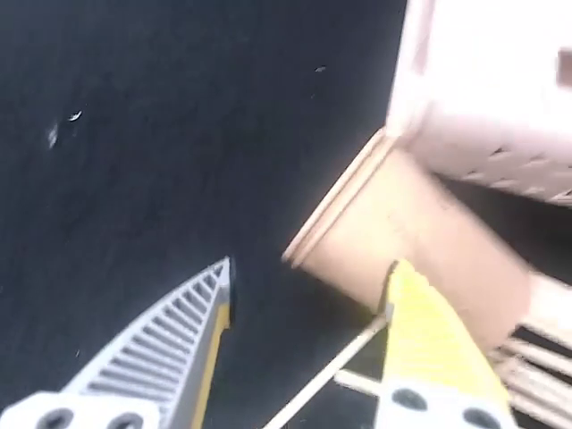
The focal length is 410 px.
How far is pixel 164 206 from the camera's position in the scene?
233mm

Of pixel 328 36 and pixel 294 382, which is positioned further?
pixel 328 36

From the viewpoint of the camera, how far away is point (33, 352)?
0.692ft

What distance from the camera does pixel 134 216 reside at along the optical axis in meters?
0.231

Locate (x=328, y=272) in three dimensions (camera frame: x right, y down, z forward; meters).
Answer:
(0.023, 0.028, 0.177)

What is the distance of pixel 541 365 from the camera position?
0.671ft

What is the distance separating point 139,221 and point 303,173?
97mm

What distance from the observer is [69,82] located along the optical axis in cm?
26.0

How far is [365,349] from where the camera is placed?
20.9 centimetres

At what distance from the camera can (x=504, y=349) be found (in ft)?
0.676

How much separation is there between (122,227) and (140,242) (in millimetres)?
14

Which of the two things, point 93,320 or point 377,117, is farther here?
point 377,117

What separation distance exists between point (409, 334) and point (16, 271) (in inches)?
8.51

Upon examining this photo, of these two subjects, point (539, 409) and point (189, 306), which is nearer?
point (189, 306)

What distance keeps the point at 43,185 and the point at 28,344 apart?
0.291 feet

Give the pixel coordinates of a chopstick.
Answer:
(331, 370)

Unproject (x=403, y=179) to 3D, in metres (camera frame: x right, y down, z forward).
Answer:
(0.050, -0.012, 0.158)

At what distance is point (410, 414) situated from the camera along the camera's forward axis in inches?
2.79
